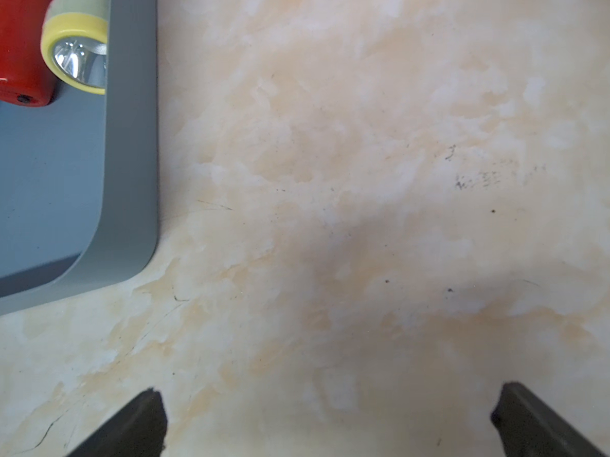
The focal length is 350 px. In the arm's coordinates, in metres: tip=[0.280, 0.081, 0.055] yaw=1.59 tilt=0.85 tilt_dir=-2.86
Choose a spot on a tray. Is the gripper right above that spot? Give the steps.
Tray: pixel (128, 128)
Going straight down, the gripper lands at: (368, 393)
Gap right in the image ≈ -0.111 m
Gap up in the image ≈ 0.110 m
Image right, in the arm's axes = (cos(yaw), sin(yaw)) = (cos(1.59), sin(1.59)) = (-0.019, 1.000)
Image up, in the arm's axes = (-sin(yaw), cos(yaw)) = (-1.000, -0.019)
Move = gap right × image right + gap up × image up = -0.111 × (-0.019, 1.000) + 0.110 × (-1.000, -0.019) = (-0.108, -0.113) m
Target = tip + move = (0.280, 0.081) + (-0.108, -0.113) = (0.172, -0.032) m
Distance to move = √((-0.108)² + (-0.113)²) = 0.156 m
Lined up (within 0.02 m)? 0.156 ≥ 0.02, so no
